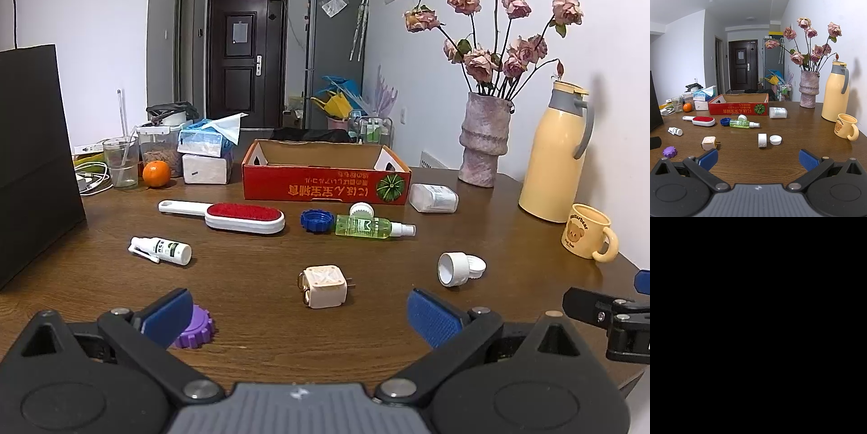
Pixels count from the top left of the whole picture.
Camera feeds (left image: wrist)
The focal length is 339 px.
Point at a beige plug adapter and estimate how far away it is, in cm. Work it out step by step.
Pixel: (324, 286)
Edges: (322, 266), (326, 308)
Size in the image = sqrt((326 - 322)^2 + (308 - 266)^2) = 42 px
Actual size: about 4.9 cm
Distance from the camera = focal length * actual size / size in the image = 339 * 4.9 / 42 = 39.6 cm
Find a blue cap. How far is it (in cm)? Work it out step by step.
Pixel: (316, 221)
Edges: (300, 221), (333, 221)
Size in the image = 333 - 300 = 33 px
Actual size: about 5.4 cm
Distance from the camera = focal length * actual size / size in the image = 339 * 5.4 / 33 = 55.5 cm
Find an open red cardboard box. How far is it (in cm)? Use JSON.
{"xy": [325, 186], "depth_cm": 64.1}
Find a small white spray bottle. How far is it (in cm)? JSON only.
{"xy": [163, 250], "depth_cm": 42.8}
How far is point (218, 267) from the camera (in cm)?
44.0
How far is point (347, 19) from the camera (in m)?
2.883
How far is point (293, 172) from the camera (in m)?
0.627
